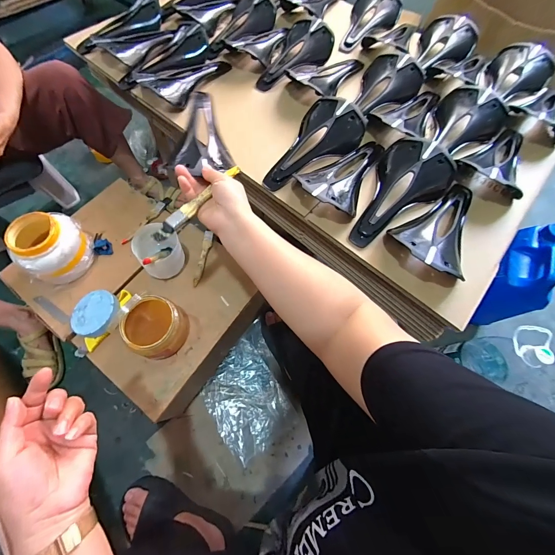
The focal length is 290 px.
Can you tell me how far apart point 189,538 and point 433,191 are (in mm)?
833

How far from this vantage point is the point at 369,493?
278 millimetres

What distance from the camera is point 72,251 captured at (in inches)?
22.19

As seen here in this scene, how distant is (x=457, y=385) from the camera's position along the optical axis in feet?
0.760

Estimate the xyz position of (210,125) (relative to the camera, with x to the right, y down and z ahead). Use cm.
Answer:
(-12.5, -28.3, 49.8)

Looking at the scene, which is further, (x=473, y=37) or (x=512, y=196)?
(x=473, y=37)

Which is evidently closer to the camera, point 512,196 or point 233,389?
point 512,196

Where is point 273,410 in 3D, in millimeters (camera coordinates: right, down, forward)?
(-17, 340, 786)

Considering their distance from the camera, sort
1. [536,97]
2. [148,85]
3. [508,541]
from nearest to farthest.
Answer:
[508,541], [148,85], [536,97]

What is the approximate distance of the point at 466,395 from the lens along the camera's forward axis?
22.5 cm

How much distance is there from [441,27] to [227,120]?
607 millimetres

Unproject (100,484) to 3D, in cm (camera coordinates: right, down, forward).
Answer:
(-42.1, 48.2, 68.7)

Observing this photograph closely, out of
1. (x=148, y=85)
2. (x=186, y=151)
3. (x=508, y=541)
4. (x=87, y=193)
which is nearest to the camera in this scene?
(x=508, y=541)

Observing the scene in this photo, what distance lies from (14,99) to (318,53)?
27.12 inches

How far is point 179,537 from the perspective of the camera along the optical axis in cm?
62.1

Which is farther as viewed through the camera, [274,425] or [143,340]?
[274,425]

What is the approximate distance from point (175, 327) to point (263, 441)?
41.7 centimetres

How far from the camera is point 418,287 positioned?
0.468 m

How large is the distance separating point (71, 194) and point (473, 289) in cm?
117.5

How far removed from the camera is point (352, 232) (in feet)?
1.670

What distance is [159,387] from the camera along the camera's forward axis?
561 mm

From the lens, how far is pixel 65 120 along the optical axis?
62.6 cm

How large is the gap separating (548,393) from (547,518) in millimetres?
960
